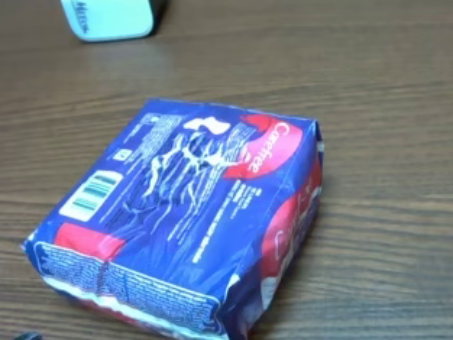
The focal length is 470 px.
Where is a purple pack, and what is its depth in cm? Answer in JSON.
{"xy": [164, 245], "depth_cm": 21.5}
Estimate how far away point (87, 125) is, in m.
0.387
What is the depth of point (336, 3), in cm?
47.6
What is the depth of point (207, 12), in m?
0.502
